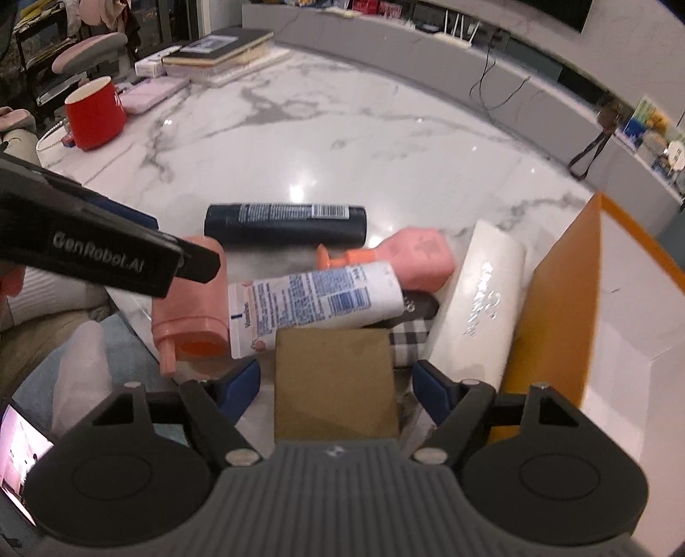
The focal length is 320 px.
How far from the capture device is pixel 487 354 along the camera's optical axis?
0.18 meters

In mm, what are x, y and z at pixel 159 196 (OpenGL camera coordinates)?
(-192, 99, -296)

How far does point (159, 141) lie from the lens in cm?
35.2

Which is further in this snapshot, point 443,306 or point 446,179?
point 446,179

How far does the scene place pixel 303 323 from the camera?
19.3 centimetres

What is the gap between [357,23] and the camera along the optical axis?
4.472ft

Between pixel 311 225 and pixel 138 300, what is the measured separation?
15.9 centimetres

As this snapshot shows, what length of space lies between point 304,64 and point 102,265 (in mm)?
625

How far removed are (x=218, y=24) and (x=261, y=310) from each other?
9.004 feet

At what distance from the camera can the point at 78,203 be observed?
2.76 inches

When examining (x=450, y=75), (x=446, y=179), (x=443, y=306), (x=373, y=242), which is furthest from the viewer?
(x=450, y=75)

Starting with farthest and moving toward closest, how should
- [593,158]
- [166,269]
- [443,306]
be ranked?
[593,158], [443,306], [166,269]

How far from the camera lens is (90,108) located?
0.937ft

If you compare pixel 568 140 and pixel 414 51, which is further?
pixel 414 51

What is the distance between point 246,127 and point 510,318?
0.38m

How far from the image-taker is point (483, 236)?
0.23 m

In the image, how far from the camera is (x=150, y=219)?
0.18 metres

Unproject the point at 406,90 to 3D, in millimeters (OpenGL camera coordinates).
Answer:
(121, 357, -490)

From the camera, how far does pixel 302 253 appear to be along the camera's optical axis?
271 millimetres

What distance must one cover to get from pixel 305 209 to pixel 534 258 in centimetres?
24.2

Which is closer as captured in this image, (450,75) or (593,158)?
(593,158)

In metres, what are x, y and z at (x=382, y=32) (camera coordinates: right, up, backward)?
(0.235, 1.396, -1.330)

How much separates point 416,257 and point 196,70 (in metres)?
0.52
